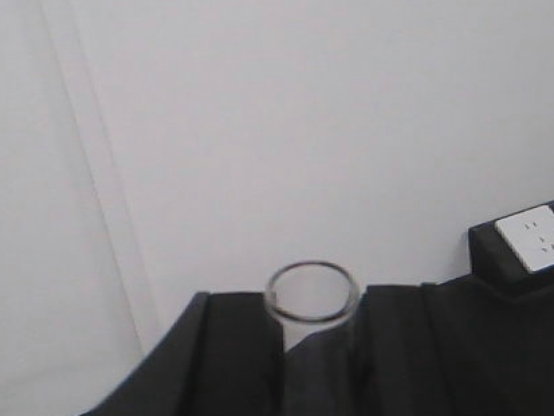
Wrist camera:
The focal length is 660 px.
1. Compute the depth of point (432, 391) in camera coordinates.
9.3 centimeters
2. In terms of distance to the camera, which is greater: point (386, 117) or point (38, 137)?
Point (386, 117)
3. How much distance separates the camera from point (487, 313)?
81.3 centimeters
